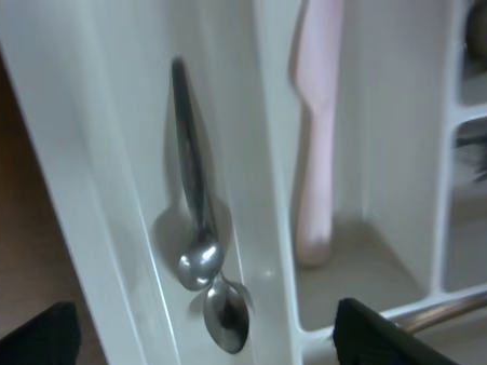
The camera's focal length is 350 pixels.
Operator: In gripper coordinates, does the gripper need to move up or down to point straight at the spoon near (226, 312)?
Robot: In the gripper's frame, the vertical direction toward the spoon near (226, 312) is down.
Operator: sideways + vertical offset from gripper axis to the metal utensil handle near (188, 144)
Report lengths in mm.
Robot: 10 millimeters to the left and 15 millimeters up, roughly.
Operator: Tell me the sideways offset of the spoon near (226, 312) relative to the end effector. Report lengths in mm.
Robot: Just about 11 millimeters to the right.
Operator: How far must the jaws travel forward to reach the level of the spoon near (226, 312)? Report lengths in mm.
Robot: Roughly 94 millimeters.
